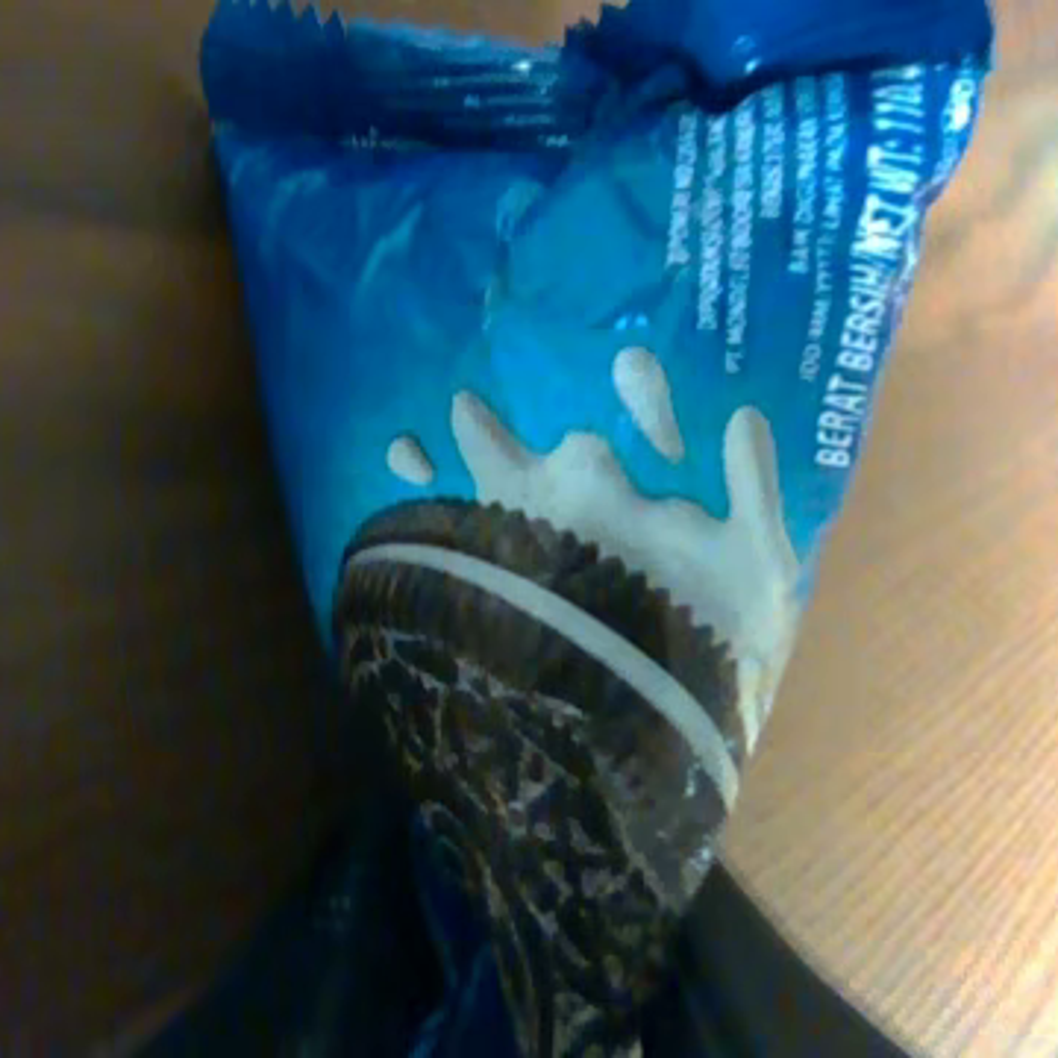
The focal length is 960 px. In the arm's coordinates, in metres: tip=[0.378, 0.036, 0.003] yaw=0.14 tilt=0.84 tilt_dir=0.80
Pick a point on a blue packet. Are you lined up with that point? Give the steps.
Blue packet: pixel (580, 236)
Spot straight below the gripper: (406, 847)
Gap right in the picture ≈ -0.019 m, ignoring height (the point only appears right of the landing spot because of the viewpoint)
Gap up in the picture ≈ 0.051 m
Picture right, in the arm's axes = (cos(yaw), sin(yaw)) = (cos(0.14), sin(0.14)) = (0.990, 0.140)
Picture up, in the arm's axes = (-sin(yaw), cos(yaw)) = (-0.140, 0.990)
Move = gap right * picture right + gap up * picture up = -0.019 * (0.990, 0.140) + 0.051 * (-0.140, 0.990) = (-0.026, 0.048) m
New position = tip + move = (0.378, 0.036) + (-0.026, 0.048) = (0.352, 0.084) m
Distance to move = sqrt((-0.026)^2 + 0.048^2) = 0.055 m
Lined up (within 0.02 m)? 0.055 >= 0.02, so no
